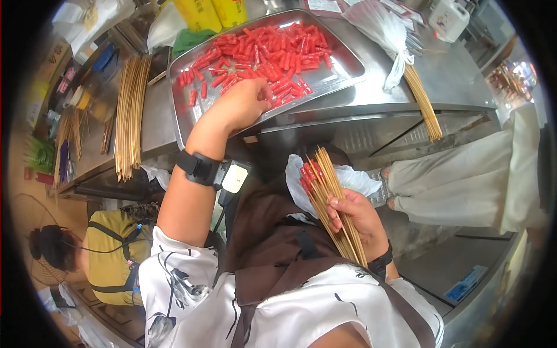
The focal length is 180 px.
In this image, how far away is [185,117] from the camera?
1.031ft

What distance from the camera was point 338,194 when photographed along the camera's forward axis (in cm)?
30.4

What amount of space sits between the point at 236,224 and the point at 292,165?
21.2 cm

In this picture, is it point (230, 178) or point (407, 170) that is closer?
point (230, 178)

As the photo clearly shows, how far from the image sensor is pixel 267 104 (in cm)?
29.7

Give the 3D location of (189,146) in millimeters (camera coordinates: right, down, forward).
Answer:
(-118, -28, 211)

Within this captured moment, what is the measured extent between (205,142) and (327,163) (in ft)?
0.697

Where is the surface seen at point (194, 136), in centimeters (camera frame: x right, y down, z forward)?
(-11.1, -4.1, 21.2)

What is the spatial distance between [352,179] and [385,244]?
0.174m

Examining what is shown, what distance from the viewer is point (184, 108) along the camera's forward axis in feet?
1.059

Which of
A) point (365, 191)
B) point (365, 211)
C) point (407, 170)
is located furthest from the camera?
point (407, 170)

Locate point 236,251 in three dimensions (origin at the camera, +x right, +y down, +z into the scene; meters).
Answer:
(-0.105, 0.202, 0.389)

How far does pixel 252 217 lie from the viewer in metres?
0.431

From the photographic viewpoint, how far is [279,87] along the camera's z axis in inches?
12.54

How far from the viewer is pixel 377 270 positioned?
0.790ft

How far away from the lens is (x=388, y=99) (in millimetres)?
317

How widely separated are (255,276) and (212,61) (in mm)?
462

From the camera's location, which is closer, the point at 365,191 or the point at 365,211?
the point at 365,211

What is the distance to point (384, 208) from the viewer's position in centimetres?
101.1

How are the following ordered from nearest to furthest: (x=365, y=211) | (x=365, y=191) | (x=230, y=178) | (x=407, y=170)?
(x=230, y=178)
(x=365, y=211)
(x=365, y=191)
(x=407, y=170)

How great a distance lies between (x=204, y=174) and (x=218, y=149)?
3.7cm

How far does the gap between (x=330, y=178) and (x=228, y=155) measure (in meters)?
0.361
